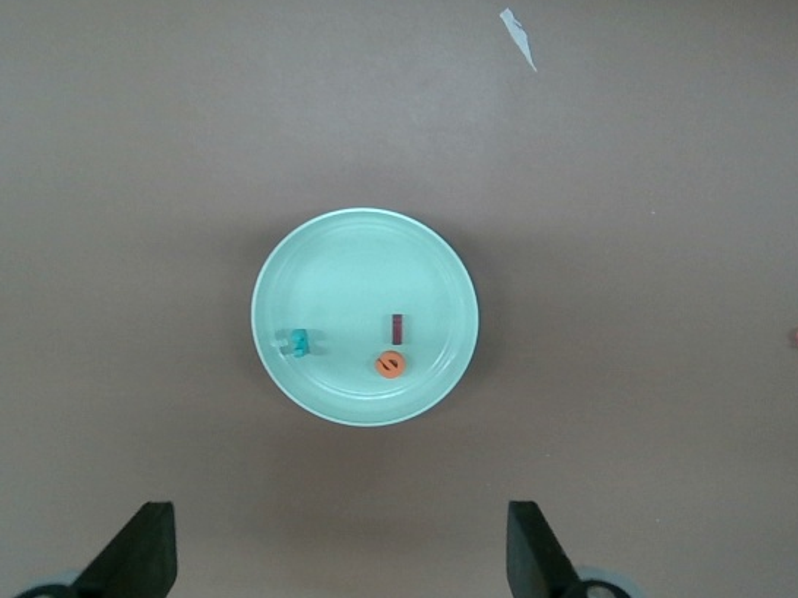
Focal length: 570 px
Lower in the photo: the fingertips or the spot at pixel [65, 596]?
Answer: The spot at pixel [65, 596].
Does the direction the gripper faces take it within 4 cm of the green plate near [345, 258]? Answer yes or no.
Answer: No.
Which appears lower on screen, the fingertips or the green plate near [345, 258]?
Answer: The fingertips.
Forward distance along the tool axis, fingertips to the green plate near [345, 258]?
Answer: 34.2 cm.
